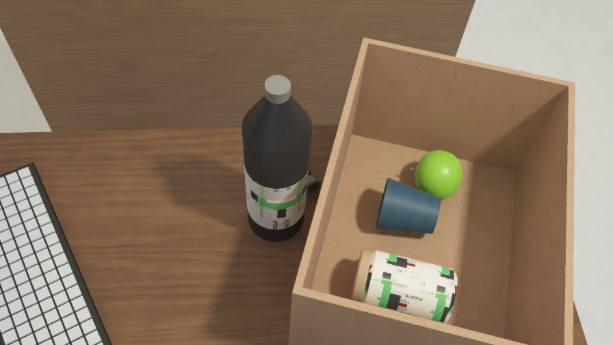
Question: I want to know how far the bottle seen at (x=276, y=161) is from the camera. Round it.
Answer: 0.76 metres.

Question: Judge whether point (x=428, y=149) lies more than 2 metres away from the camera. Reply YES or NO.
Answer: NO.

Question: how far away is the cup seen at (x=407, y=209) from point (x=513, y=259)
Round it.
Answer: 0.18 metres.

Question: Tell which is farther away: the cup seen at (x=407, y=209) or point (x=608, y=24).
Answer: Point (x=608, y=24).

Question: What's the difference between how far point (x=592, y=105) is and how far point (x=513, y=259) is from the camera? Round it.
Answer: 1.24 metres.

